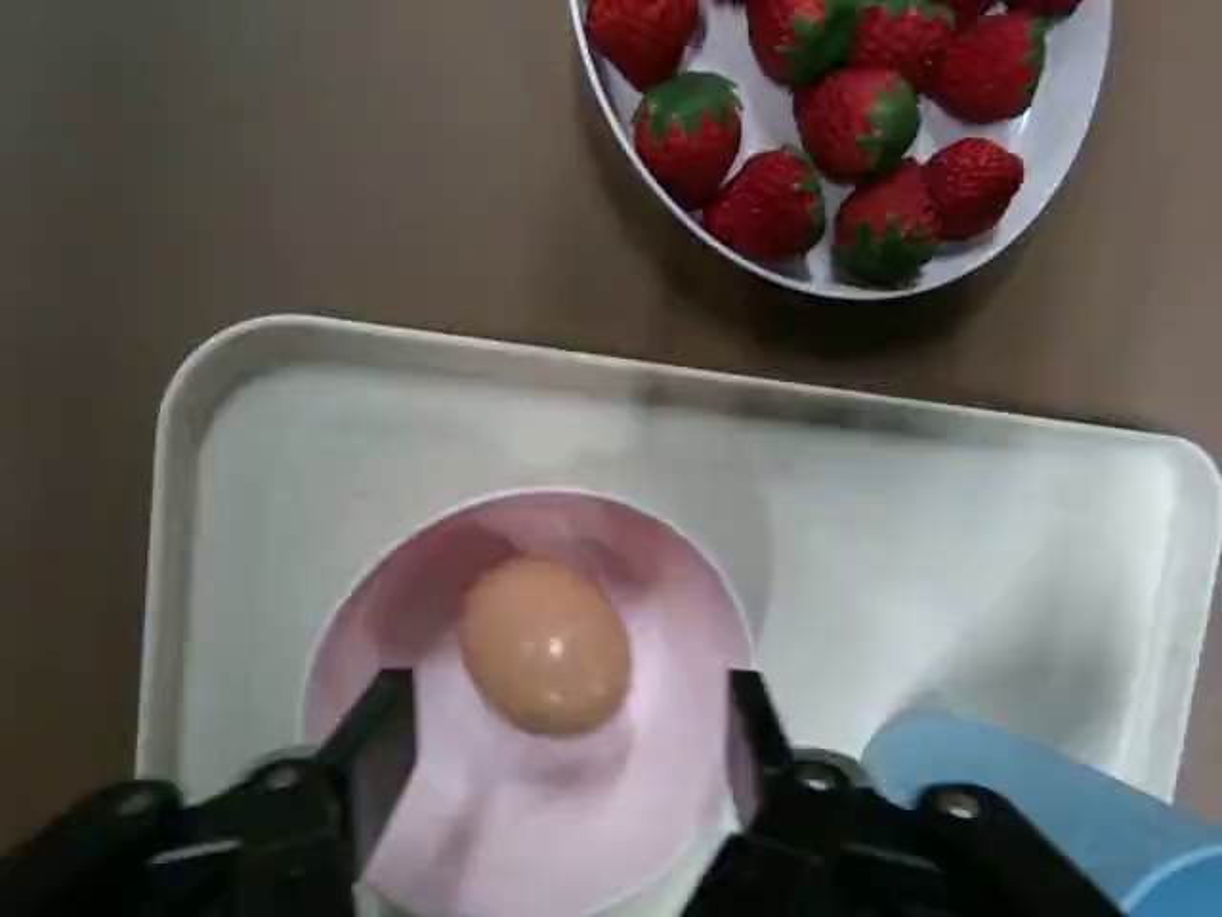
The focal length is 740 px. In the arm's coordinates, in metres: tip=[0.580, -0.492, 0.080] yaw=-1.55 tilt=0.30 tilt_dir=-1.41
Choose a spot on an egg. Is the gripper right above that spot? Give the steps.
Egg: at (545, 644)
Where the gripper would land: (562, 687)
Error right in the image ≈ -0.004 m
Error up in the image ≈ 0.010 m
Image right, in the arm's axes = (cos(yaw), sin(yaw)) = (cos(-1.55), sin(-1.55)) = (0.021, -1.000)
Image up, in the arm's axes = (-sin(yaw), cos(yaw)) = (1.000, 0.021)
Move = error right · image right + error up · image up = -0.004 · (0.021, -1.000) + 0.010 · (1.000, 0.021) = (0.010, 0.004) m
Target = tip + move = (0.580, -0.492) + (0.010, 0.004) = (0.590, -0.488) m
Distance to move = √(0.010² + 0.004²) = 0.011 m
Lined up (within 0.02 m)? 0.011 < 0.02, so yes
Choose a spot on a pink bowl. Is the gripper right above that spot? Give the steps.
Pink bowl: at (640, 805)
Where the gripper would land: (562, 687)
Error right in the image ≈ 0.034 m
Error up in the image ≈ -0.059 m
Image right, in the arm's axes = (cos(yaw), sin(yaw)) = (cos(-1.55), sin(-1.55)) = (0.021, -1.000)
Image up, in the arm's axes = (-sin(yaw), cos(yaw)) = (1.000, 0.021)
Move = error right · image right + error up · image up = 0.034 · (0.021, -1.000) + (-0.059) · (1.000, 0.021) = (-0.058, -0.035) m
Target = tip + move = (0.580, -0.492) + (-0.058, -0.035) = (0.522, -0.527) m
Distance to move = √((-0.058)² + (-0.035)²) = 0.068 m
Lined up (within 0.02 m)? 0.068 ≥ 0.02, so no
